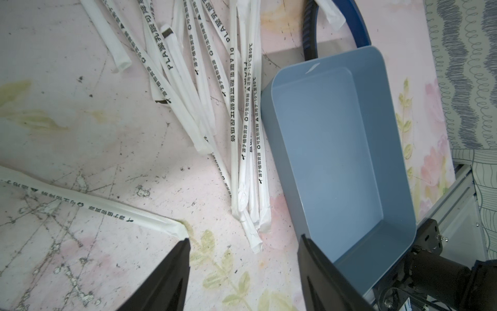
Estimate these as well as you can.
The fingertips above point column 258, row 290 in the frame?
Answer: Yes
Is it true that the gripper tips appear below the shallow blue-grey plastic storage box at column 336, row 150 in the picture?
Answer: Yes
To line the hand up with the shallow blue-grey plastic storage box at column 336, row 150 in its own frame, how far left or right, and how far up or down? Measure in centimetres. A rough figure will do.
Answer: Right by 13 centimetres; down by 2 centimetres
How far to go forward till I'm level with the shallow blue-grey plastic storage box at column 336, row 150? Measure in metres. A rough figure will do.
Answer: 0.16 metres
